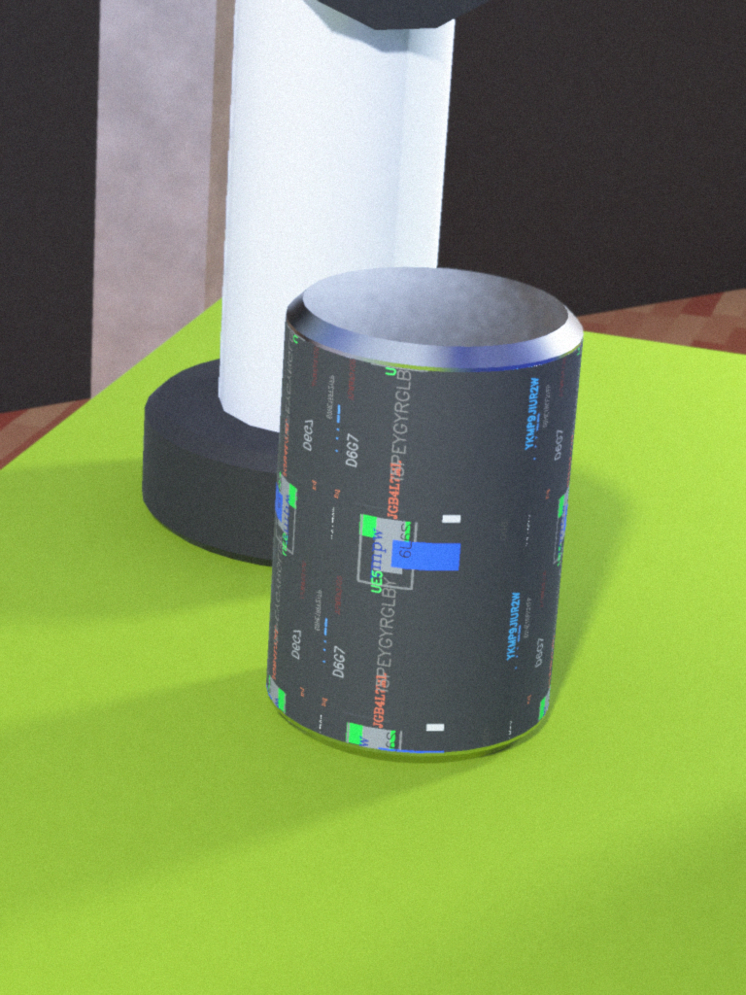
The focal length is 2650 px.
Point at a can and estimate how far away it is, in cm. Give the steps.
Pixel: (421, 510)
Edges: (403, 762), (438, 269)
Size in the image = sqrt((438 - 403)^2 + (762 - 269)^2) = 494 px
Actual size ≈ 12.7 cm
Depth = focal length * actual size / size in the image = 2650 * 12.7 / 494 = 68.1 cm
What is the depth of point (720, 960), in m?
0.59
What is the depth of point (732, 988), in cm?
57.5
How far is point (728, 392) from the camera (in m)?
0.96
